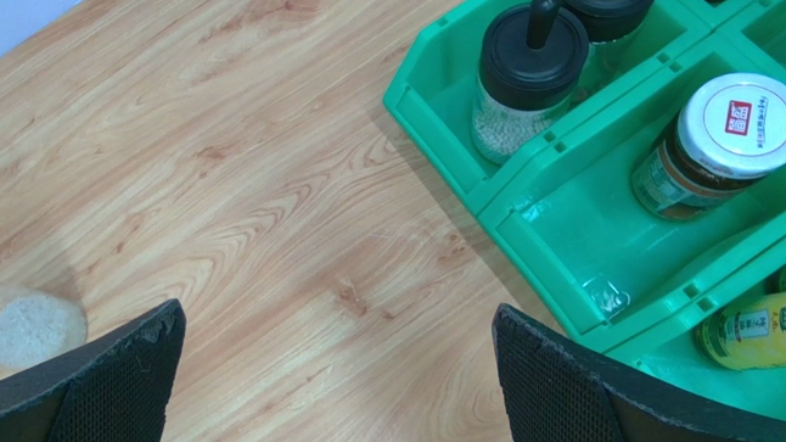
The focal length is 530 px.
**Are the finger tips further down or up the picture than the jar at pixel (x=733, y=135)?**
down

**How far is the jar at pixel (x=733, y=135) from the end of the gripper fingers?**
~27.3 cm

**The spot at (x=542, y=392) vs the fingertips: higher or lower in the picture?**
lower

